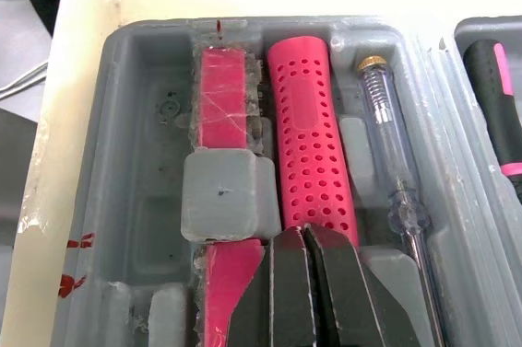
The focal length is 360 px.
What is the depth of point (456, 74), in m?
0.126
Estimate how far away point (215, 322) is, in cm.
9.5
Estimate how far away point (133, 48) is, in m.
0.133
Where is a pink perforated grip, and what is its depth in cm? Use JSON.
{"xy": [310, 153], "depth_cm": 11.3}
